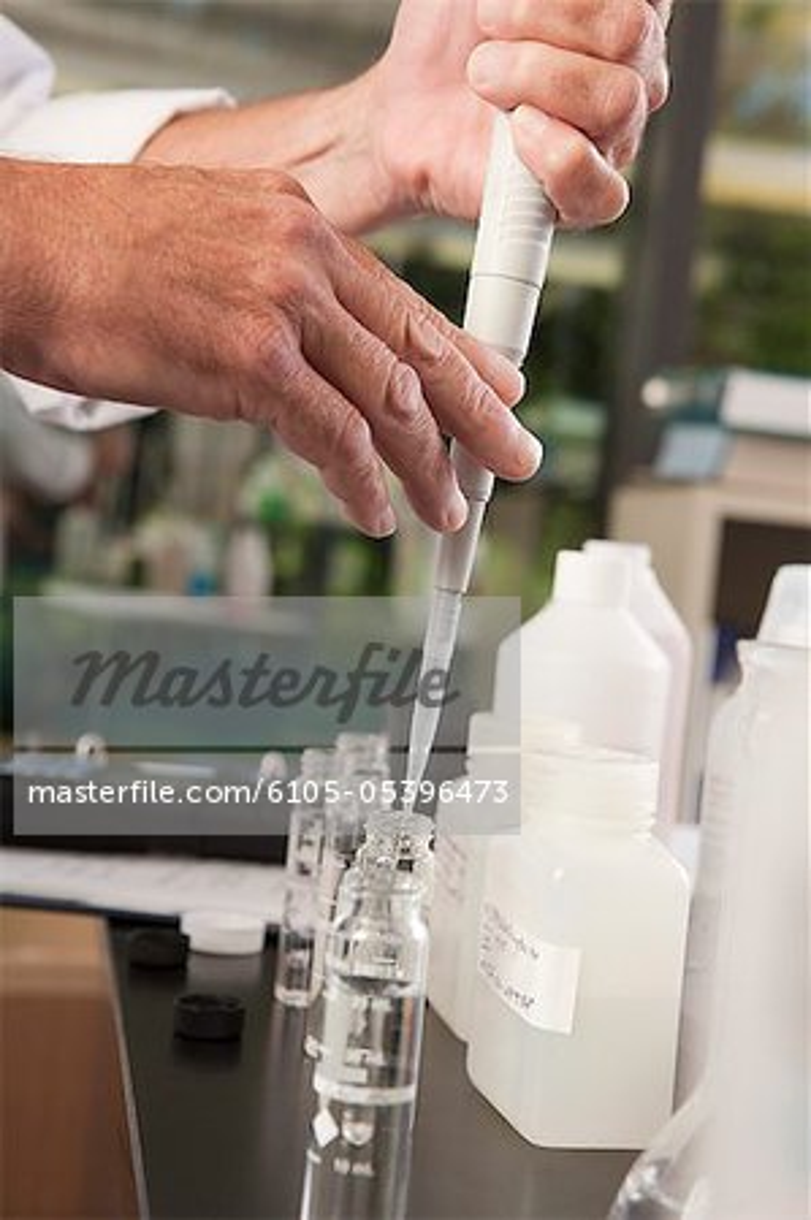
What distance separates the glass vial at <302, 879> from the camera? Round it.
Roughly 110 cm.
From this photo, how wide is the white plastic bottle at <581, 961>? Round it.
Close to 6 cm.
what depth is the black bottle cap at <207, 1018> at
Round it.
The depth is 101 cm.
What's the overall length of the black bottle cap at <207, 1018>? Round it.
It measures roughly 2 cm.
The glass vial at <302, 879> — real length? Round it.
About 9 cm, I think.
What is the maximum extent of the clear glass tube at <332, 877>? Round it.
I make the clear glass tube at <332, 877> about 10 cm.
